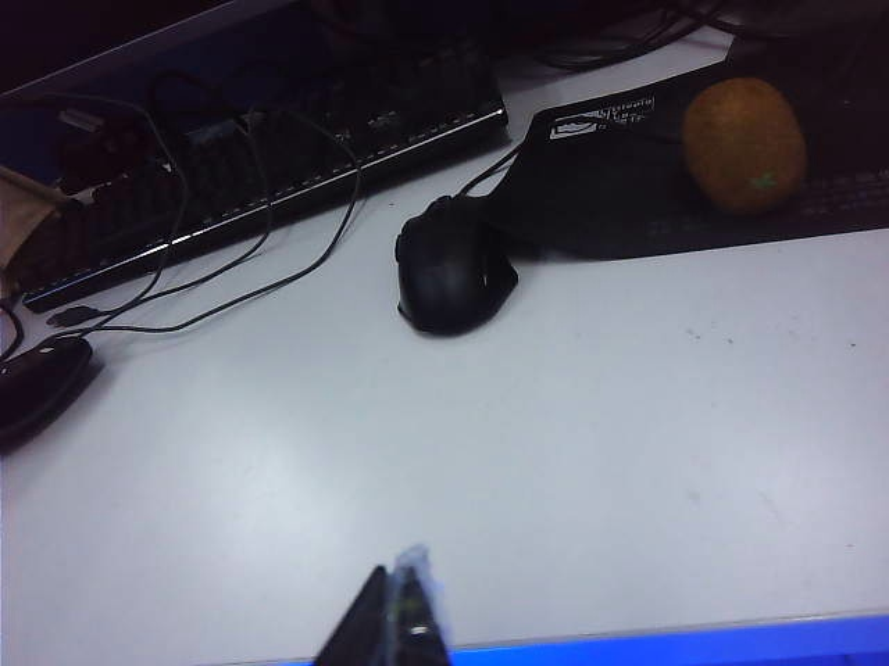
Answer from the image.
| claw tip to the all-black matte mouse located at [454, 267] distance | 9.6in |
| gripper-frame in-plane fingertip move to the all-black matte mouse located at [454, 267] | right: 0.2in, down: 2.4in |
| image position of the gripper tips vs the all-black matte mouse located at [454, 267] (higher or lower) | lower |
